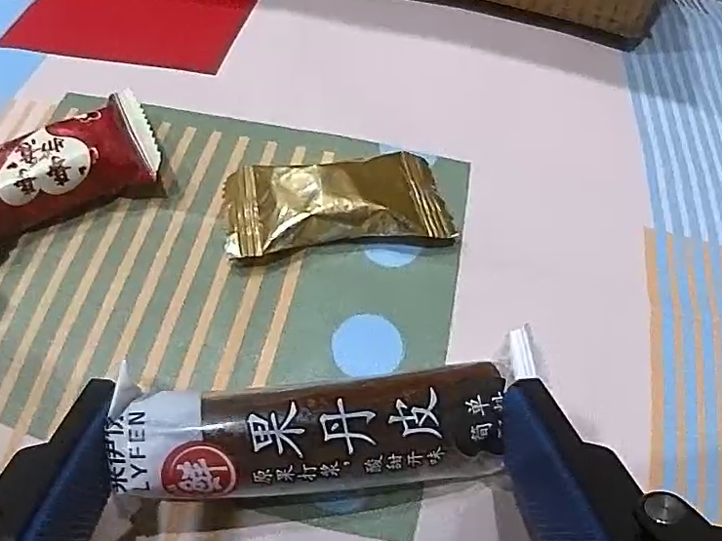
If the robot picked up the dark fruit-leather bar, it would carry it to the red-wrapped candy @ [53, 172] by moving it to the left in the frame.
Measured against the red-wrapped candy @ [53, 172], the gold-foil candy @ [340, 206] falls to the right in the image.
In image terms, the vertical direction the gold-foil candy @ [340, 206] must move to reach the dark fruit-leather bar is down.
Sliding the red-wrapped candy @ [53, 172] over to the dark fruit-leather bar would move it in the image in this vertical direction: down.
